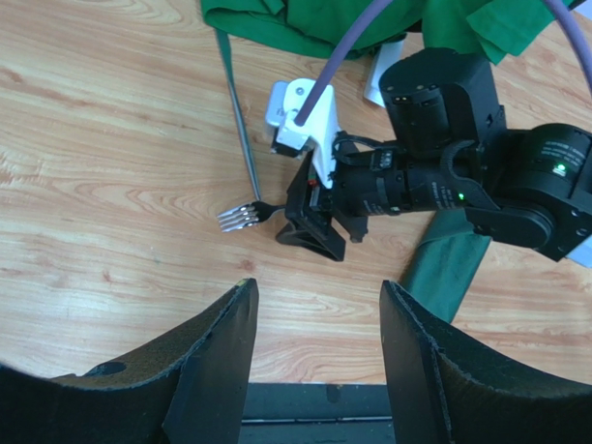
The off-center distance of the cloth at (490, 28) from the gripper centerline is 5.6 inches right.
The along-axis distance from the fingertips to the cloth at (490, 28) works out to 11.0 inches.
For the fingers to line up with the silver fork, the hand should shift 3.4 inches left.
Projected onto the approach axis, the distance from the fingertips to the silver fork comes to 8.3 inches.
